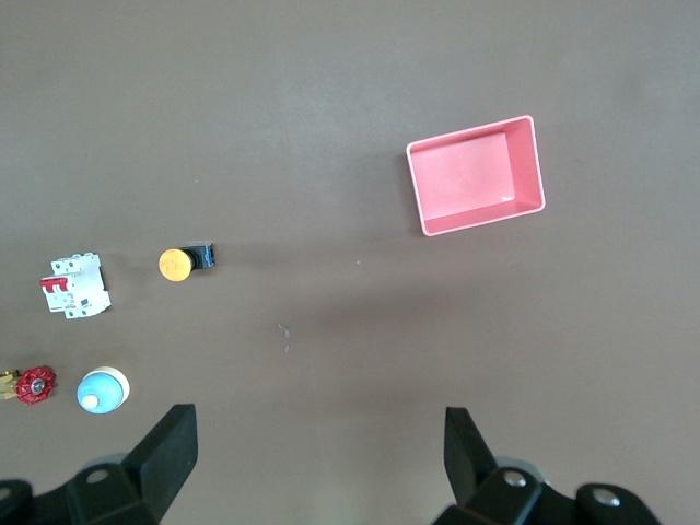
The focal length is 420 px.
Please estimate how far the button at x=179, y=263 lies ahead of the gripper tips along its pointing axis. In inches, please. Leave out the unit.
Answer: 13.3
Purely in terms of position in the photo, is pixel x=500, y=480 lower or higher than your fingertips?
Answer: lower
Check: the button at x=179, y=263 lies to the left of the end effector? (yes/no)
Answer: yes
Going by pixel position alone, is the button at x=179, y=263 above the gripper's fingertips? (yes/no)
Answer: yes
